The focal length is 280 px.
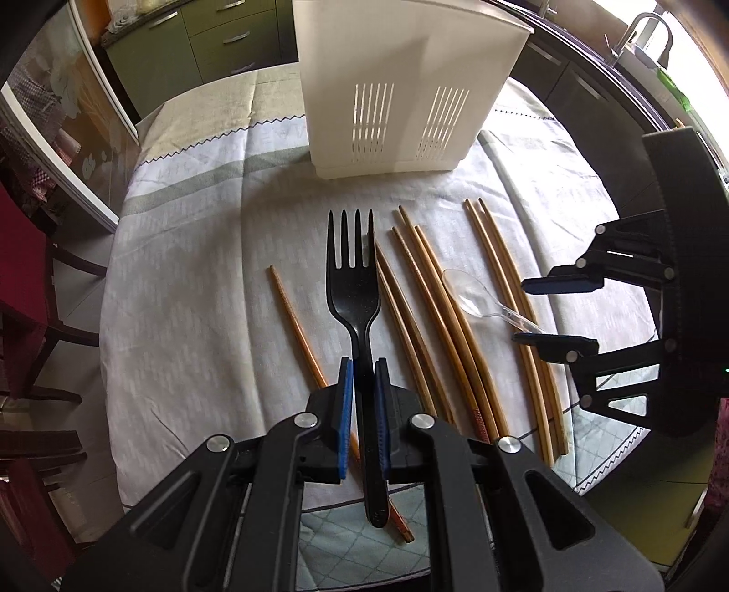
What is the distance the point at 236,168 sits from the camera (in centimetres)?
22.1

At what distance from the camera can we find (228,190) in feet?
0.701

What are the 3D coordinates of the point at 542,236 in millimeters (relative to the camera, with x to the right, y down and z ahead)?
(171, -59, 221)

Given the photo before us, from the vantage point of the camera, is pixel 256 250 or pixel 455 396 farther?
pixel 256 250

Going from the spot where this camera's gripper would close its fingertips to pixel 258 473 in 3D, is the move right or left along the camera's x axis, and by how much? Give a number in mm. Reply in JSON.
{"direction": "left", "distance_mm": 26}

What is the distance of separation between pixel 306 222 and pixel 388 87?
0.383 feet

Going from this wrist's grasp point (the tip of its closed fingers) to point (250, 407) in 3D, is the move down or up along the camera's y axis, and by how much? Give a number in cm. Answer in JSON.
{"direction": "down", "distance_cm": 3.8}

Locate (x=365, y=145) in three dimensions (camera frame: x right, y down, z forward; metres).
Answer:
(0.003, -0.114, 0.187)

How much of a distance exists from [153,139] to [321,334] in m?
0.323

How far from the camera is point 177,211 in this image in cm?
20.5

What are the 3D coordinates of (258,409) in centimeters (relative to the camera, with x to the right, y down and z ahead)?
(-6.9, 7.4, 16.8)

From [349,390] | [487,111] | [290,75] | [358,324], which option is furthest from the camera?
[290,75]

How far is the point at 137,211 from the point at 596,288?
38.3cm

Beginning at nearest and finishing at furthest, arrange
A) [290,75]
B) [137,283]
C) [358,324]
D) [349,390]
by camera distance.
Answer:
1. [349,390]
2. [358,324]
3. [137,283]
4. [290,75]

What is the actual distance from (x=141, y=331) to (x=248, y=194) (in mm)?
147

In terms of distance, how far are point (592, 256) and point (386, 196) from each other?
0.162 m

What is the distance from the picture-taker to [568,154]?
0.269 meters

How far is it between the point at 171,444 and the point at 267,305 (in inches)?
5.27

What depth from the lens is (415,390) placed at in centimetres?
18.0

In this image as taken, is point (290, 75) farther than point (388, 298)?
Yes

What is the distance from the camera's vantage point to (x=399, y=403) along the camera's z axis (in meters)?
0.090

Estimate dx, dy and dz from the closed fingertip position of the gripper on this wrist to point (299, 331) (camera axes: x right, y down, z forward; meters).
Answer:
(-0.041, -0.013, 0.051)

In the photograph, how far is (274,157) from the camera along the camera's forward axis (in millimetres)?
226

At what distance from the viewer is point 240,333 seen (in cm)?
18.1

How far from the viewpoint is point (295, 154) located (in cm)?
22.9

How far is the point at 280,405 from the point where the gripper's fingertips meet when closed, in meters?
0.075
